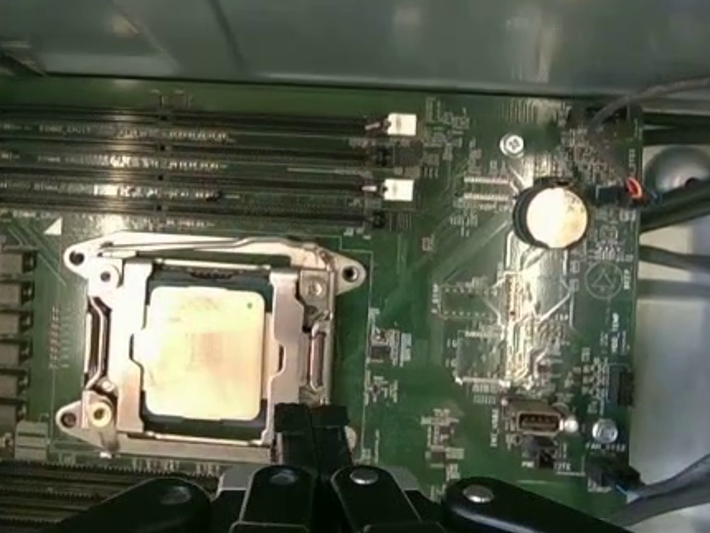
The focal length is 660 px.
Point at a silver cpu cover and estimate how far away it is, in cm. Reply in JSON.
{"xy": [208, 330], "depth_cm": 21.6}
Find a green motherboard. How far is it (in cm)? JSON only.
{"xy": [479, 347], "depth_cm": 22.0}
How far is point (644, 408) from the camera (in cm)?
23.0
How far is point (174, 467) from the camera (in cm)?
22.2
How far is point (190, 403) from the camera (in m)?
0.215
